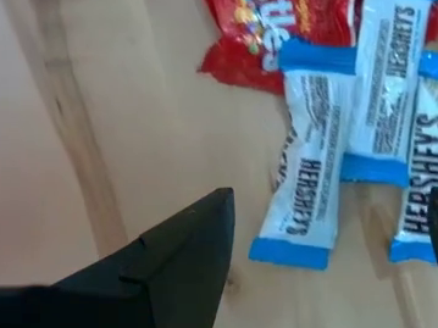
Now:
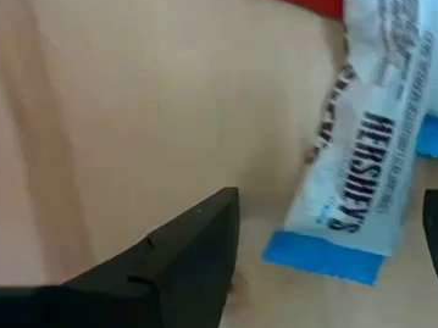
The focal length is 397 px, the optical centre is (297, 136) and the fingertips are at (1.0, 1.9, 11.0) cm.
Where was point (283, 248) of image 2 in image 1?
[261, 249]
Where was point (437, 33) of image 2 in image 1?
[343, 104]
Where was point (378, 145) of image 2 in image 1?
[312, 178]
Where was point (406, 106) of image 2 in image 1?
[327, 152]
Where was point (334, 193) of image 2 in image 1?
[290, 210]
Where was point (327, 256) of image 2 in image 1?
[290, 252]
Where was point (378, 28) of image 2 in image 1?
[305, 106]
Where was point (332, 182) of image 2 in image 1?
[288, 203]
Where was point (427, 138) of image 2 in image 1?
[349, 169]
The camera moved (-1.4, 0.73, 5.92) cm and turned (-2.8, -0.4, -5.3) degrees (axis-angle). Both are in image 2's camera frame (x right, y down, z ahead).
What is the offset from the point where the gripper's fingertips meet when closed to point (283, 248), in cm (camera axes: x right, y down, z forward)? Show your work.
Same point in image 1: (261, 249)
Lens distortion: small
Corrected for the turn = (261, 249) rotated by (2.8, 0.4, 5.3) degrees = (255, 225)
Parallax in x = 255 - 283 = -28 px
Pixels from centre = 255 - 297 = -42 px
Depth = (focal length * move right - pixels from centre * move ahead) / parallax = (397 * (-1.4) - (-42) * 5.92) / (-28) = (-555.8 - (-248.64)) / (-28) = -307.16 / (-28) = 11.0 cm
Right of the camera = (x - centre x) * depth / focal length = (283 - 297) * 11.0 / 397 = -0.4 cm
Down from the camera = (y - centre y) * depth / focal length = (248 - 136) * 11.0 / 397 = 3.1 cm
Offset = (right, down, depth) - fingertips = (-0.4, 3.1, 11.0) - (1.0, 1.9, 11.0) = (-1.4, 1.2, 0.0) cm
Between the fingers? maybe
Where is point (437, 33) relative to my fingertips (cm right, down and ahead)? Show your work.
Same point in image 1: (343, 104)
Lens distortion: small
Corrected for the turn = (343, 104) rotated by (2.8, 0.4, 5.3) degrees = (350, 89)
Parallax in x = 350 - 437 = -87 px
Pixels from centre = 350 - 297 = 53 px
Depth = (focal length * move right - pixels from centre * move ahead) / parallax = (397 * (-1.4) - 53 * 5.92) / (-87) = (-555.8 - 313.76) / (-87) = -869.56 / (-87) = 10.0 cm
Right of the camera = (x - centre x) * depth / focal length = (437 - 297) * 10.0 / 397 = 3.5 cm
Down from the camera = (y - centre y) * depth / focal length = (33 - 136) * 10.0 / 397 = -2.6 cm
Offset = (right, down, depth) - fingertips = (3.5, -2.6, 10.0) - (1.0, 1.9, 11.0) = (2.5, -4.5, -1.0) cm
Between the fingers? no
